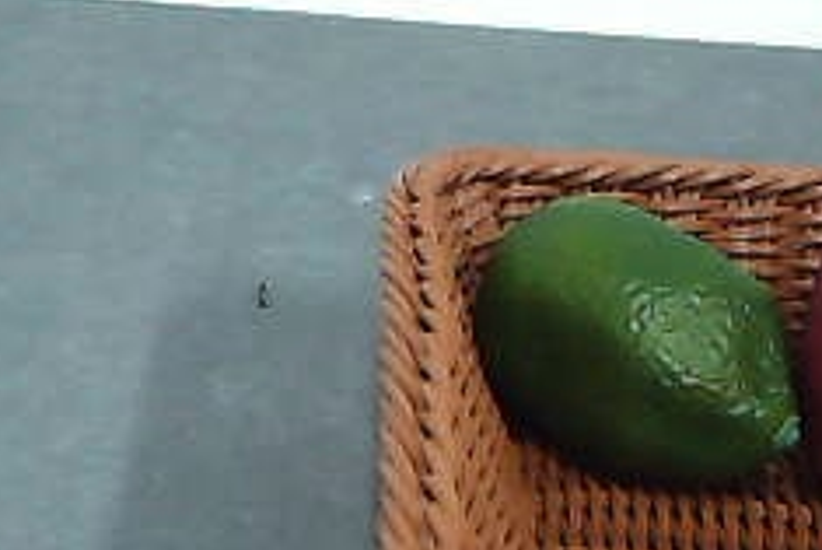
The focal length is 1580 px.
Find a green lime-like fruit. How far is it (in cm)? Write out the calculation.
Pixel: (631, 341)
Edge pixels: (488, 271), (797, 435)
Apparent span = √((797 - 488)² + (435 - 271)²) = 350 px
True span ≈ 8.1 cm
Distance = focal length × true span / apparent span = 1580 × 8.1 / 350 = 36.6 cm
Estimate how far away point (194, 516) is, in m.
0.372
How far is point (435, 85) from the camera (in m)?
0.648
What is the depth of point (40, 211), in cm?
51.0
